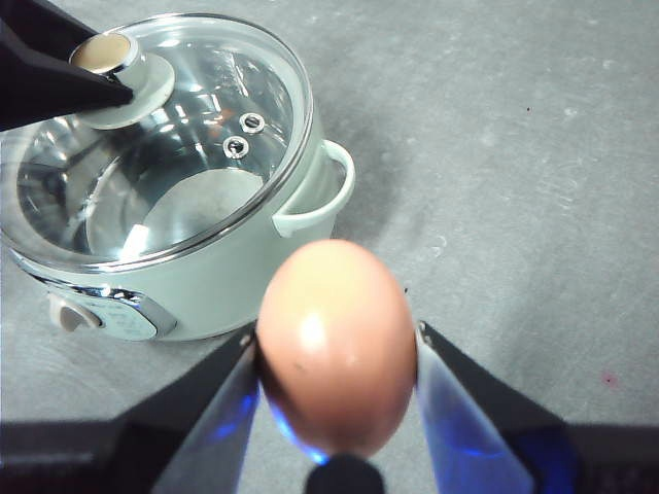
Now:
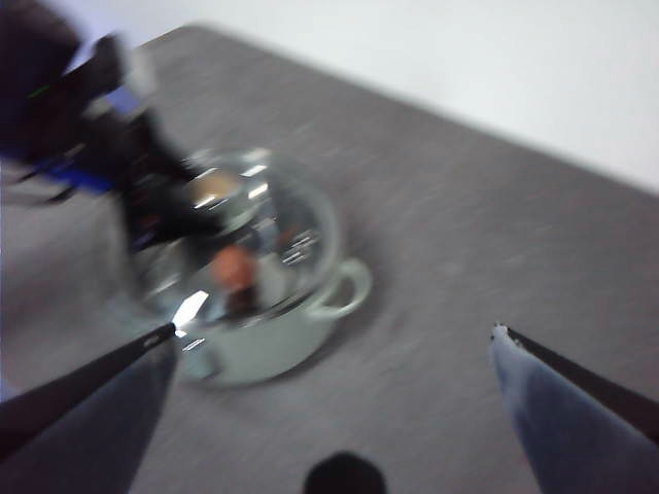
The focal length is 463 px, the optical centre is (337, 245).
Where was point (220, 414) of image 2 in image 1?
hidden
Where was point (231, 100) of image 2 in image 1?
out of view
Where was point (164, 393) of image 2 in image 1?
on the gripper
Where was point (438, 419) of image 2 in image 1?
[481, 337]
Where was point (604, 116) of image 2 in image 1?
out of view
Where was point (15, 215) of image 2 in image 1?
out of view
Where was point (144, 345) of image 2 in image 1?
on the gripper
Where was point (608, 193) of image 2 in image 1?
out of view
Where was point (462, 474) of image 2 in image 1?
hidden
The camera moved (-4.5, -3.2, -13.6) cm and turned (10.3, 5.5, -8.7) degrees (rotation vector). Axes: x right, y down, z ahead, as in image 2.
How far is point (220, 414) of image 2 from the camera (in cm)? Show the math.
Same point in image 1: hidden, so can't triangulate
Depth by eye ≈ 48.4 cm
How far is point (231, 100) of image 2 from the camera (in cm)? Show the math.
Same point in image 1: out of view, so can't triangulate
Depth by eye ≈ 85.2 cm
